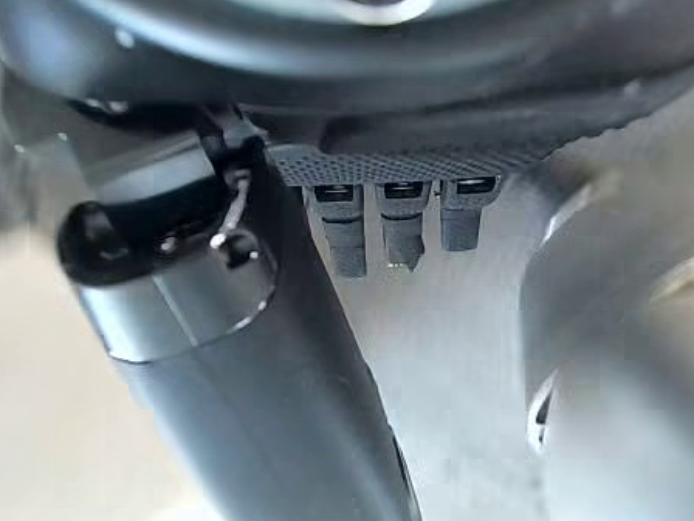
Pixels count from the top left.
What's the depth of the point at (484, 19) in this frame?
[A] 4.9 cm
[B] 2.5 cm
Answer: [A]
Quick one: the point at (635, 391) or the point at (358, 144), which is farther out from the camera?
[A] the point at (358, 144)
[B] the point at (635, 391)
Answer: [B]
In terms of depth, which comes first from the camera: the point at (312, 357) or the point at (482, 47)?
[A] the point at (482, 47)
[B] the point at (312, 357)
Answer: [A]
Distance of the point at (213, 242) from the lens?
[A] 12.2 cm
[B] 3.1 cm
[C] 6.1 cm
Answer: [C]
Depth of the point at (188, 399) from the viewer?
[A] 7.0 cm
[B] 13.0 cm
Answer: [A]
